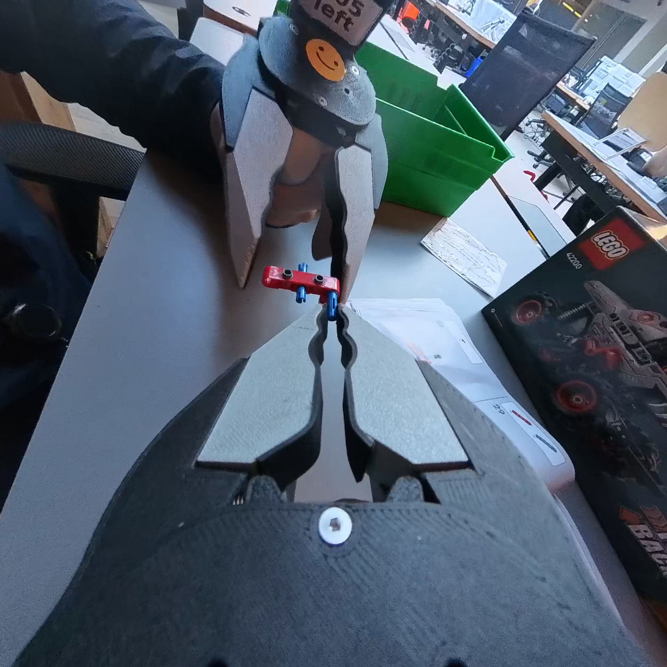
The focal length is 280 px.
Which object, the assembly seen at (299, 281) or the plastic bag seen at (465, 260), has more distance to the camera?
The plastic bag

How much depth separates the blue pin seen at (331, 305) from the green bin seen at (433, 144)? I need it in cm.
18.2 cm

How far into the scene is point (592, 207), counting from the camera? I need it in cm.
168.7 cm

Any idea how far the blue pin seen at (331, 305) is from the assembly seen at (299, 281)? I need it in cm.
2.0 cm

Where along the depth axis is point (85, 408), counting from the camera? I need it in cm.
15.1 cm

